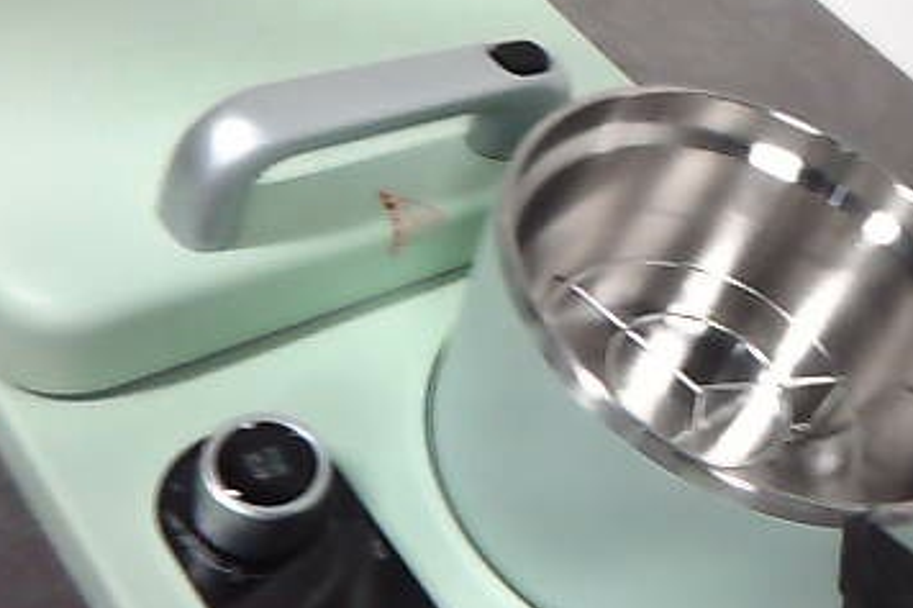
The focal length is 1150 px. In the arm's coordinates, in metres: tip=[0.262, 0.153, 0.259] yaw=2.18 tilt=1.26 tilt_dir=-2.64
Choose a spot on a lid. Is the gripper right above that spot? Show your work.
Lid: pixel (11, 80)
Spot straight below the gripper: below the picture
Offset right in the picture: about -0.144 m
Offset up in the picture: about 0.226 m
Picture right, in the arm's axes = (cos(yaw), sin(yaw)) = (cos(2.18), sin(2.18)) = (-0.572, 0.820)
Picture up, in the arm's axes = (-sin(yaw), cos(yaw)) = (-0.820, -0.572)
Move = offset right * picture right + offset up * picture up = -0.144 * (-0.572, 0.820) + 0.226 * (-0.820, -0.572) = (-0.103, -0.247) m
Target = tip + move = (0.262, 0.153) + (-0.103, -0.247) = (0.159, -0.094) m
Length of the move = sqrt((-0.103)^2 + (-0.247)^2) = 0.268 m
Lined up (within 0.02 m)? 0.268 >= 0.02, so no
